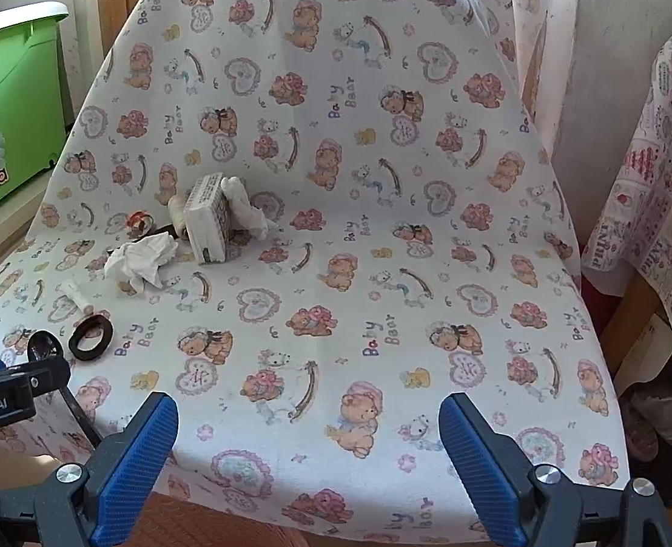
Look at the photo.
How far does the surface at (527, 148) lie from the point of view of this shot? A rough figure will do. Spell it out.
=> Two hundred seventy-nine millimetres.
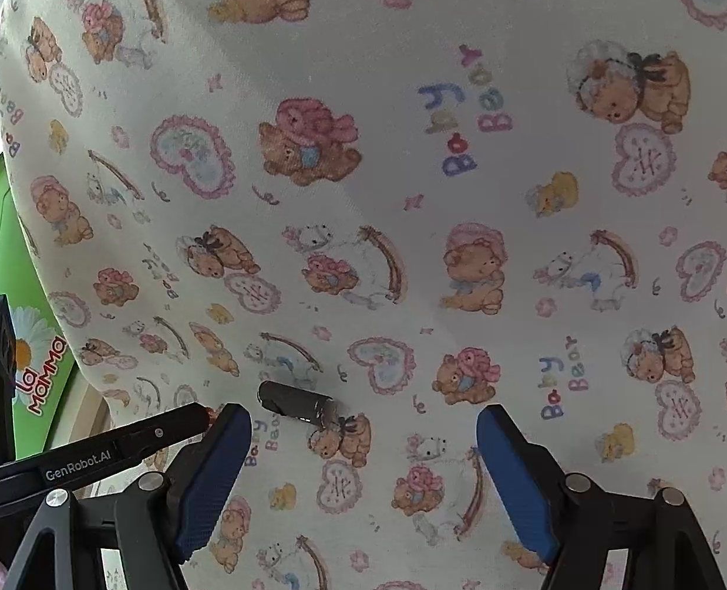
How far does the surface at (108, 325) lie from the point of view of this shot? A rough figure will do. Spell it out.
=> Two hundred one millimetres.
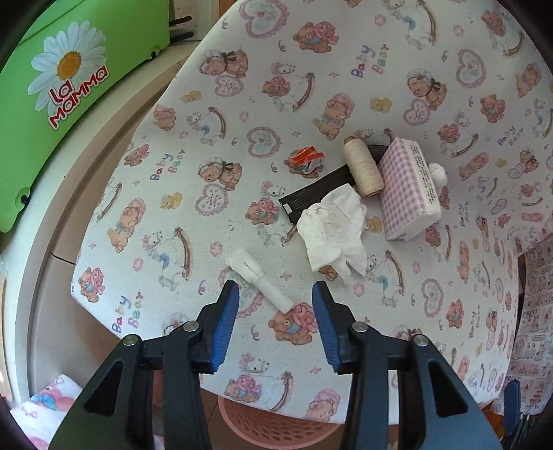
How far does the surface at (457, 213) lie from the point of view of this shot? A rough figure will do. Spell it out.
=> One hundred eighty-four millimetres.
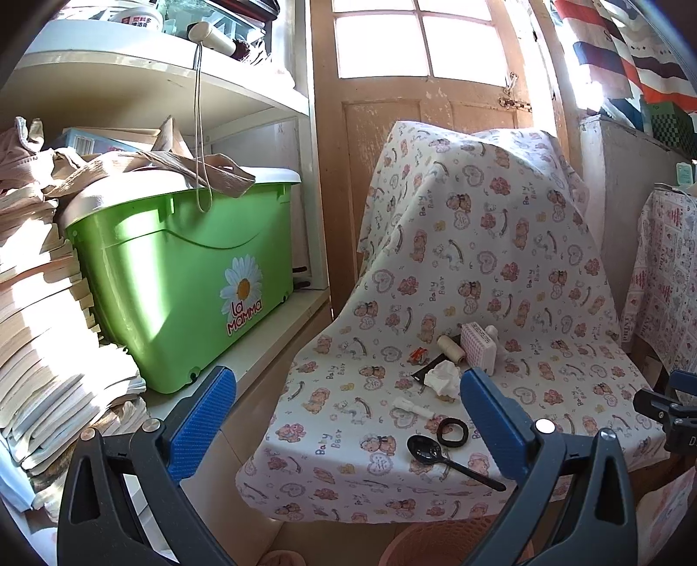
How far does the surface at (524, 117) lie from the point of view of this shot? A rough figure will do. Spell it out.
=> Five hundred sixty-one millimetres.
